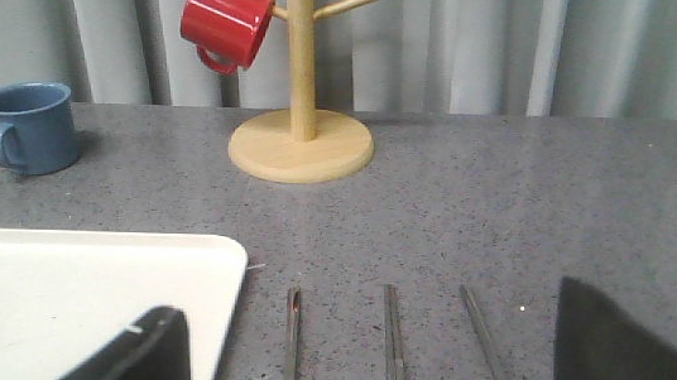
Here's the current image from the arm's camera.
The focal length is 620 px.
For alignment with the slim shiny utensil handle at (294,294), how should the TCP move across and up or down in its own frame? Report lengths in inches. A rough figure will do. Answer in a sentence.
The gripper should go 2 in to the left and 7 in down.

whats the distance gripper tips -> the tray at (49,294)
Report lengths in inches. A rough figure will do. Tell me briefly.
My estimate: 16 in.

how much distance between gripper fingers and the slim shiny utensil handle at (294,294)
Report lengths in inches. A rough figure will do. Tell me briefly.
I estimate 13 in.

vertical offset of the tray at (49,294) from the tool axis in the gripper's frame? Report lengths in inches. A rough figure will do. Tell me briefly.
It's 6 in down in the gripper's frame.

